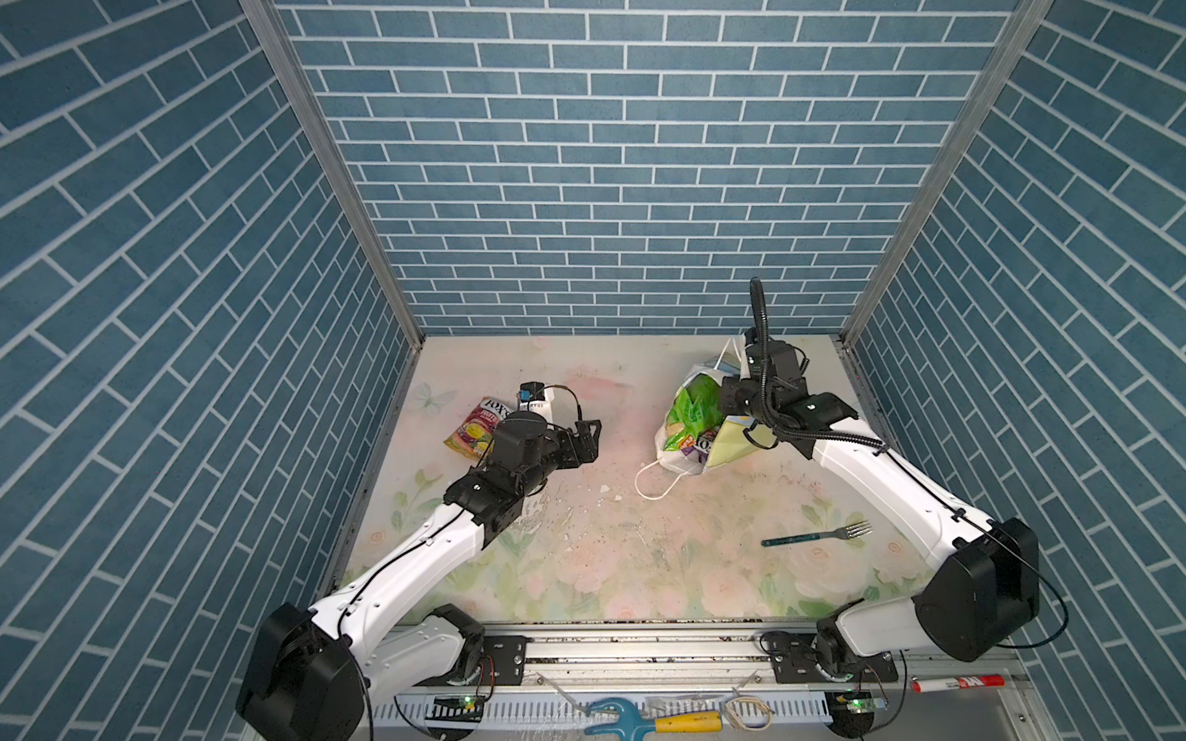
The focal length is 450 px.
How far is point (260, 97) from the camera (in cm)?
74.3
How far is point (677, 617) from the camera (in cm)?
81.1
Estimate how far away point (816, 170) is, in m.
0.932
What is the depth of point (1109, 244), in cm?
61.4
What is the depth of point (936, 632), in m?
0.460
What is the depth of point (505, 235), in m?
1.051
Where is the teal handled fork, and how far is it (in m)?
(850, 531), 0.881 m
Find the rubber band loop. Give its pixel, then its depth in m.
(745, 697), 0.716 m
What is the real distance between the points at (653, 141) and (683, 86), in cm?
10.6
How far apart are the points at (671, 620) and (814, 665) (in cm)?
23.8
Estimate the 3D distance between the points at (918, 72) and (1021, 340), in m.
0.500
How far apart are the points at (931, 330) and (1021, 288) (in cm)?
22.2
